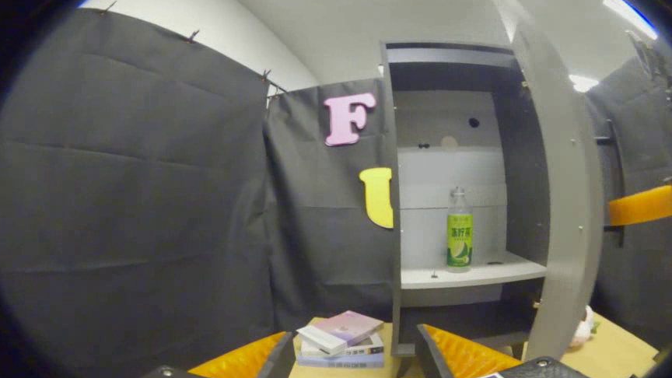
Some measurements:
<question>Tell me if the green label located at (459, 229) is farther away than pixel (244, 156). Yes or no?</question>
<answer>no</answer>
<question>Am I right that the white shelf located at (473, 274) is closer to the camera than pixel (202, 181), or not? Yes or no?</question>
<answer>yes</answer>
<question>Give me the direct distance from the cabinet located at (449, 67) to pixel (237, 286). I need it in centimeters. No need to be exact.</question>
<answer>127 centimeters or so.</answer>
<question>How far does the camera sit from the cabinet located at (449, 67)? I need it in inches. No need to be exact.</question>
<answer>Estimated at 23 inches.</answer>
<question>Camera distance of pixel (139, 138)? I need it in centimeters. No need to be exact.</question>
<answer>68 centimeters or so.</answer>
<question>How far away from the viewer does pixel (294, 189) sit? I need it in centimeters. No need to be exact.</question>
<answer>Around 124 centimeters.</answer>
